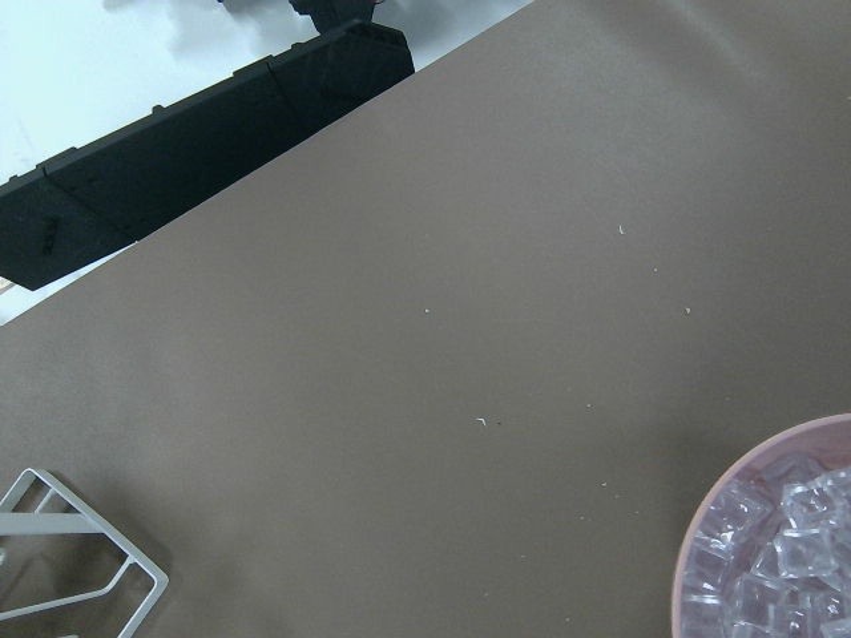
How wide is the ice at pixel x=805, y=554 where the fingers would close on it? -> About 2.7 centimetres
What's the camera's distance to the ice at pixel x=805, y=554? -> About 30.9 centimetres
